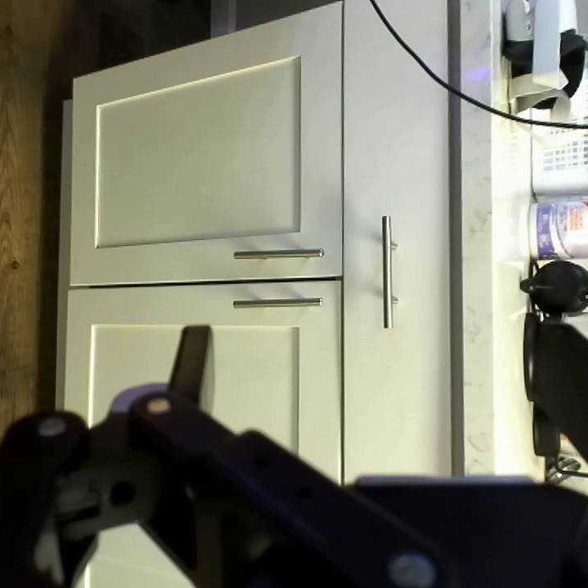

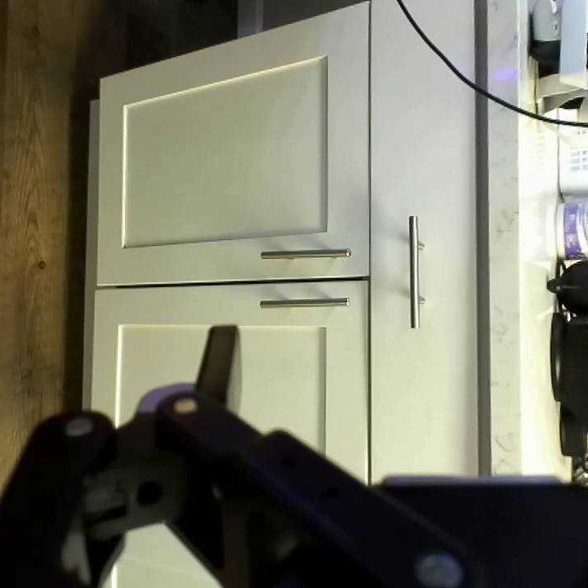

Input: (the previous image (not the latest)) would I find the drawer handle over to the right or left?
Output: Right.
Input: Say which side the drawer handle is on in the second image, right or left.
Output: Right.
